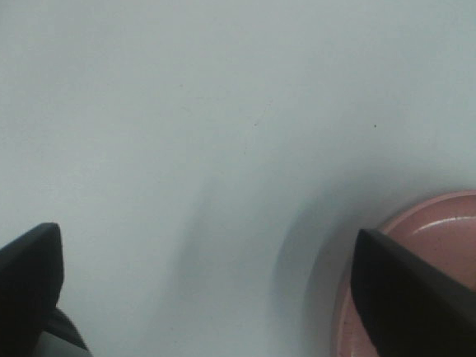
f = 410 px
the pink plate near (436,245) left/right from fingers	15cm right.
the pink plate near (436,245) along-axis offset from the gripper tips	13cm.
